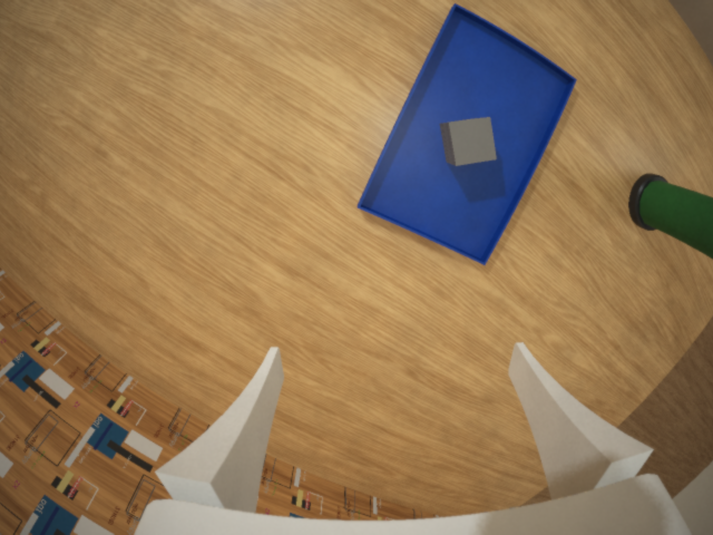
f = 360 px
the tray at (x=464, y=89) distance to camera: 15 in
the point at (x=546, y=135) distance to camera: 16 in
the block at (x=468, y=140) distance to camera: 14 in
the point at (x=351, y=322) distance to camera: 20 in
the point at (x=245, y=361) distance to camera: 21 in
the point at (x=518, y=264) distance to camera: 19 in
